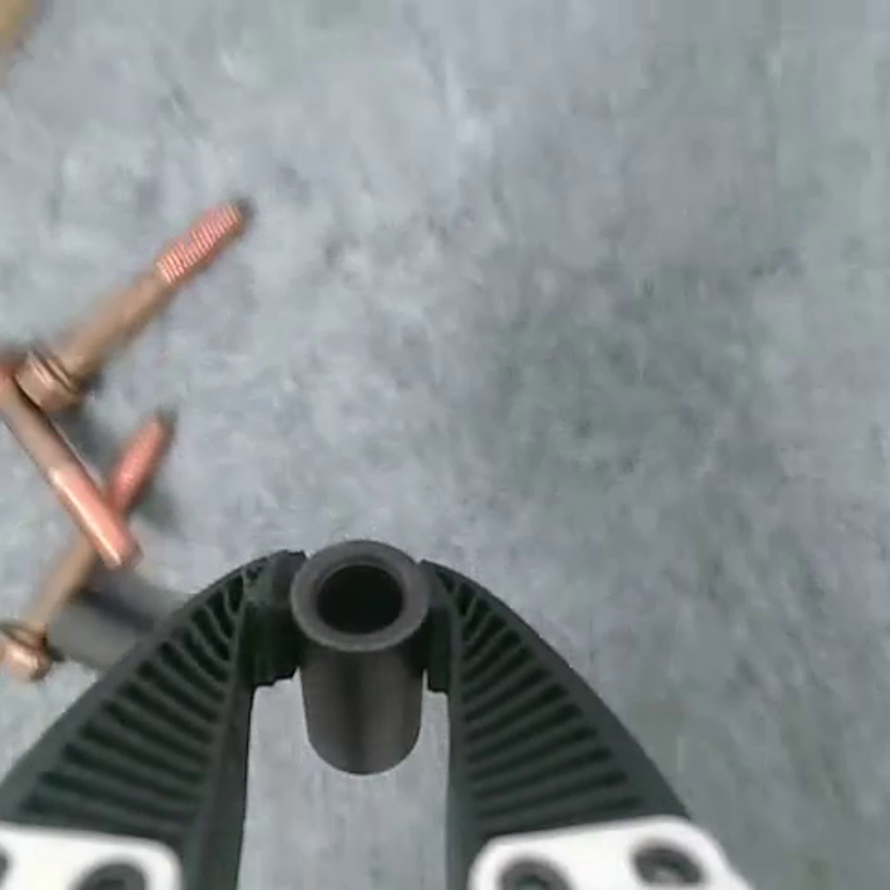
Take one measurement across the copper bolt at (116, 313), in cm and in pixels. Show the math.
Physical span ≈ 7.4 cm
Opposite edges: (31, 400), (226, 204)
Span in the image = √((226 − 31)² + (400 − 204)²) = 276 px
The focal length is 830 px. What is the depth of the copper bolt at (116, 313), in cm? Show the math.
Depth = focal length × physical span ÷ span in the image = 830 × 7.4 ÷ 276 = 22.3 cm
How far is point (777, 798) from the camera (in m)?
0.191
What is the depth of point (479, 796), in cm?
8.4
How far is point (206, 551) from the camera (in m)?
0.225
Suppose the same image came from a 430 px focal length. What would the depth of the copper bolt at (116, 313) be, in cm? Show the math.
Depth = focal length × physical span ÷ span in the image = 430 × 7.4 ÷ 276 = 11.5 cm
